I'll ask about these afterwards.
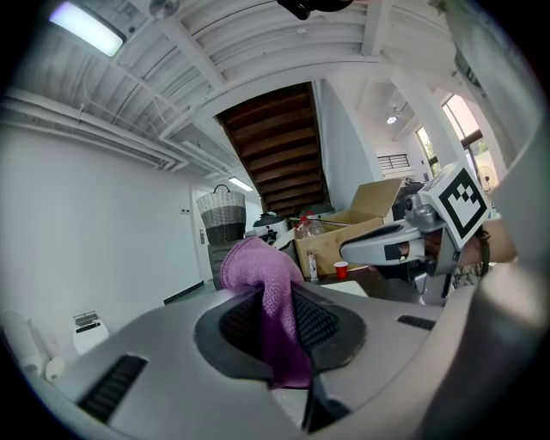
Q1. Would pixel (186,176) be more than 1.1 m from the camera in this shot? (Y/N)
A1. Y

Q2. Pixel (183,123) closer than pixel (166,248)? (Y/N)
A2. Y

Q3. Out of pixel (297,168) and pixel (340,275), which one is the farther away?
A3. Pixel (297,168)

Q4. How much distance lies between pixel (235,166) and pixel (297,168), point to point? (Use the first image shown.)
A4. Approx. 1.60 m

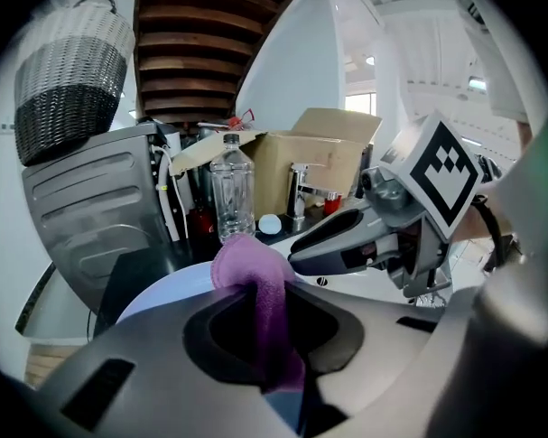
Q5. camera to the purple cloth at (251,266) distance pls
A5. Approx. 0.10 m

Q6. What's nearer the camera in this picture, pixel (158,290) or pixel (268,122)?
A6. Pixel (158,290)

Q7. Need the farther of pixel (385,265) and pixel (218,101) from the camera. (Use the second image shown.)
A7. Pixel (218,101)

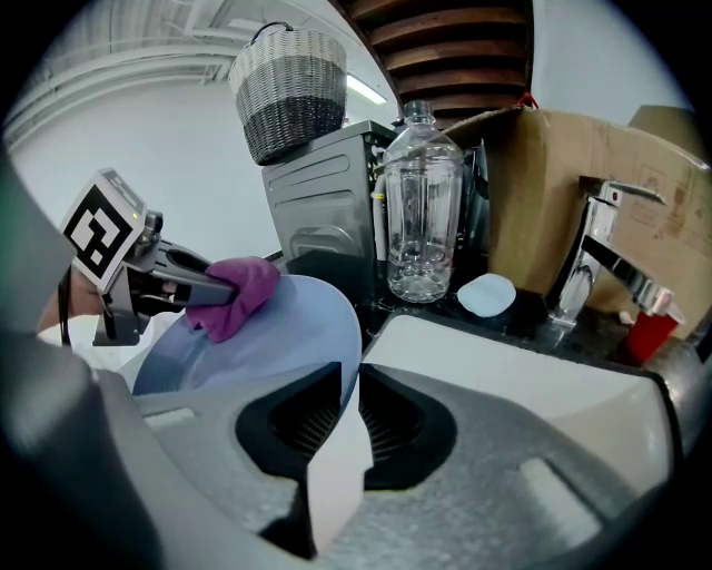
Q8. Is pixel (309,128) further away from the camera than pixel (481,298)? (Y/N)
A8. Y

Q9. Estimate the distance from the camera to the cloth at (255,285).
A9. Approx. 0.20 m

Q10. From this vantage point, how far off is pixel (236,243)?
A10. Approx. 1.62 m

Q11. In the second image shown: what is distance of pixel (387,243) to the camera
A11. Approx. 0.09 m

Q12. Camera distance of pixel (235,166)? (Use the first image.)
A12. Approx. 2.92 m

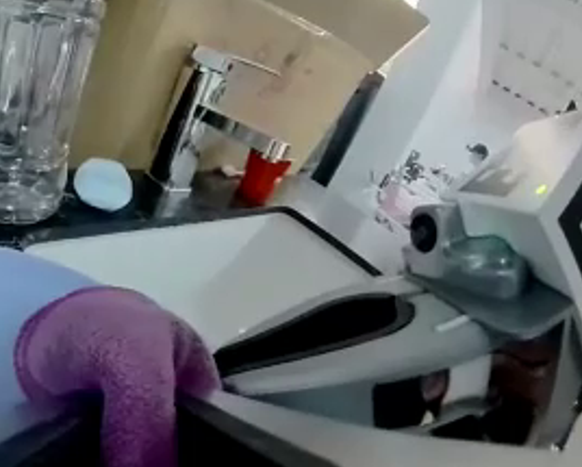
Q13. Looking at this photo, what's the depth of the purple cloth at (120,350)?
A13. Approx. 0.08 m

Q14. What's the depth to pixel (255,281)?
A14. Approx. 0.36 m

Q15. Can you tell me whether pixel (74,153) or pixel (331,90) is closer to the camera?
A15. Pixel (74,153)

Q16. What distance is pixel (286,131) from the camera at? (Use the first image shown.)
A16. Approx. 1.73 m

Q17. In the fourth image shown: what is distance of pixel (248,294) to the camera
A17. Approx. 0.33 m

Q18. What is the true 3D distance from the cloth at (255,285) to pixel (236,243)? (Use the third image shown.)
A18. Approx. 1.88 m

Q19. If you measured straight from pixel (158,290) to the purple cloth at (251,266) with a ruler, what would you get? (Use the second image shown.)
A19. Approx. 0.15 m

